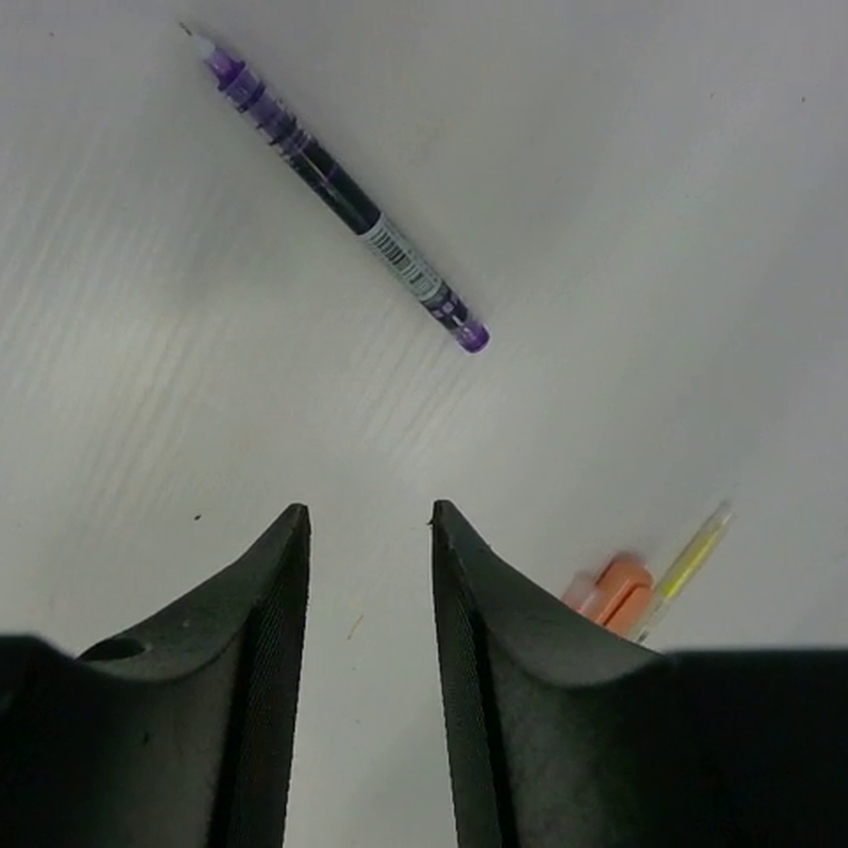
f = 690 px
Operator: From the camera's view, is the claim 'the pale yellow pen @ (x=704, y=543) is not left of the dark purple pen @ (x=241, y=83)' mistaken?
Robot: No
Operator: If this picture were rotated 180 degrees, would the dark purple pen @ (x=241, y=83) end up to the right or left of the pale yellow pen @ (x=704, y=543)?
Robot: Right
Operator: If a robot cleared objects in order of distance from the camera, farthest first, would the pale yellow pen @ (x=704, y=543) be cleared before the dark purple pen @ (x=241, y=83)?
Robot: Yes
